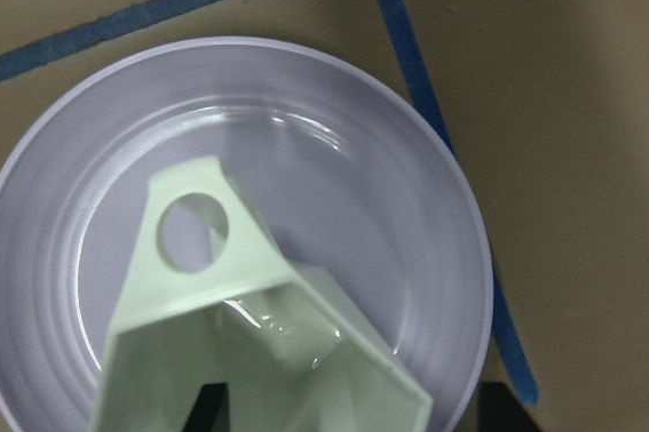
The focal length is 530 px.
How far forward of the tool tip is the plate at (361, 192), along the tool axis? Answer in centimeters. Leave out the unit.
7
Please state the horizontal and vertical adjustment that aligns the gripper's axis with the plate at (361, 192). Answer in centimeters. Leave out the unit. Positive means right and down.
1, -6
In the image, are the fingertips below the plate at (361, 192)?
yes
